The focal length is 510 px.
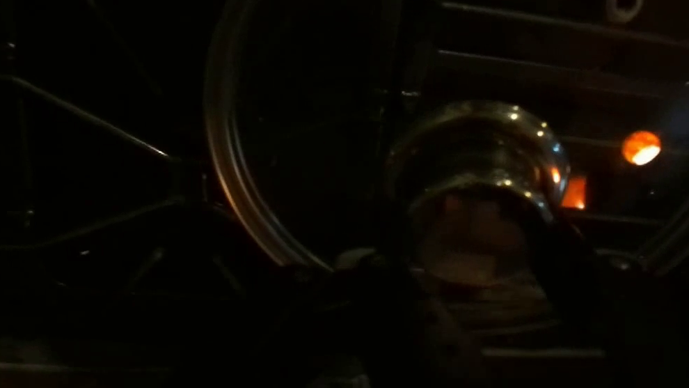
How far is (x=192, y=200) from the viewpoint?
1.033ft

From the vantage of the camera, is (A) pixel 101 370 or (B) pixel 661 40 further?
(A) pixel 101 370

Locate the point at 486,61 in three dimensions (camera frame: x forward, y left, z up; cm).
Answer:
(30.5, -8.6, 8.0)

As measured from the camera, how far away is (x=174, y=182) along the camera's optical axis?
309mm

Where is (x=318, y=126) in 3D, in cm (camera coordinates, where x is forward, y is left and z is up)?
(31.2, 1.6, 4.1)

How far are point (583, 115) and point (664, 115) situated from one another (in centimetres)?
5.3

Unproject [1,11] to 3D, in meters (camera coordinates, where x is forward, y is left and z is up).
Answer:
(0.274, 0.178, 0.095)

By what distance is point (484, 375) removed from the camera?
0.259 feet

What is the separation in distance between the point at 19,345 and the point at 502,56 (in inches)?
15.98

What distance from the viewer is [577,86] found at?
0.310m

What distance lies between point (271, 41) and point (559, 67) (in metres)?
0.175

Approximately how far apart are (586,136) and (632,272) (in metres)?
0.230

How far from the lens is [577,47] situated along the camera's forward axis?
0.301 m

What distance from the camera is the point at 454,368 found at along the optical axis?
8.2cm

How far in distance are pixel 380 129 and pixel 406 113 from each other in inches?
0.75

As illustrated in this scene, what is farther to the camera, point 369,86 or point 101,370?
point 101,370

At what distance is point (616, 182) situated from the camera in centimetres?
33.5

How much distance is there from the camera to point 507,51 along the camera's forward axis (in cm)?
30.3

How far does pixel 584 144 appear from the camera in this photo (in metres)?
0.325

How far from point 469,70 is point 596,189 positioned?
123 millimetres
